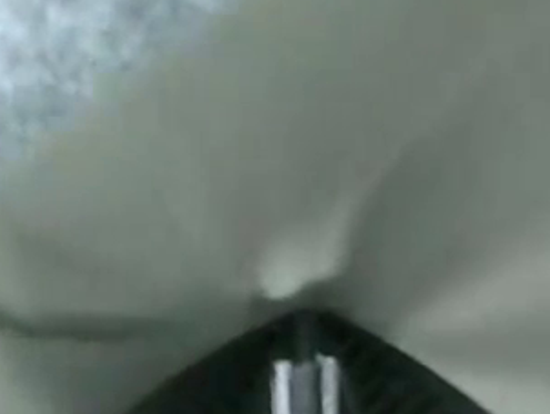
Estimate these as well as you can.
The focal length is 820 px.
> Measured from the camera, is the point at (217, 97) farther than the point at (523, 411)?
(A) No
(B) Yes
A
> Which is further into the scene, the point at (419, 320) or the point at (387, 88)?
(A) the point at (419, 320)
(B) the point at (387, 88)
A
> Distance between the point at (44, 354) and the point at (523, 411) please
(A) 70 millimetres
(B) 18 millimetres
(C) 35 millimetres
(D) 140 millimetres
A
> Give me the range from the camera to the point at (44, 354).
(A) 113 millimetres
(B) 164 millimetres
A
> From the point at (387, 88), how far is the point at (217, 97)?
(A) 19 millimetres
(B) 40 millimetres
A
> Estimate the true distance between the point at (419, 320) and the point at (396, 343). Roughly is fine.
5 millimetres
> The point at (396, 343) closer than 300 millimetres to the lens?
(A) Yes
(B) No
A
